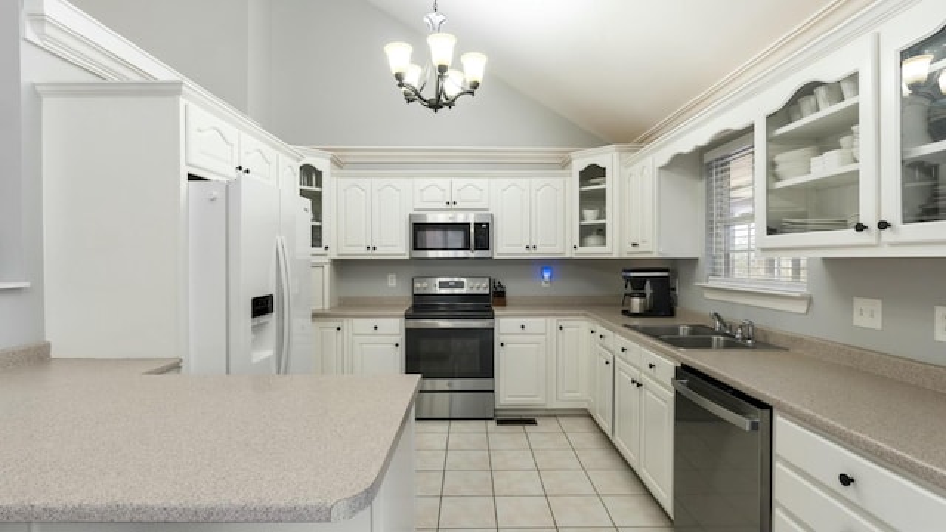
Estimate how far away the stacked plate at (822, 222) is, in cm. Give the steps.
Edge pixels: (778, 225), (858, 222)
Actual size ≈ 29.1 cm
Apparent size = sqrt((858 - 778)^2 + (225 - 222)^2) = 80 px
Focal length ≈ 440 px
Depth = focal length * actual size / apparent size = 440 * 29.1 / 80 = 160.1 cm
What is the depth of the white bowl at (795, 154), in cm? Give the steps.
Edge pixels: (773, 159), (817, 151)
Actual size ≈ 17.6 cm
Apparent size = sqrt((817 - 773)^2 + (159 - 151)^2) = 45 px
Depth = focal length * actual size / apparent size = 440 * 17.6 / 45 = 172.1 cm
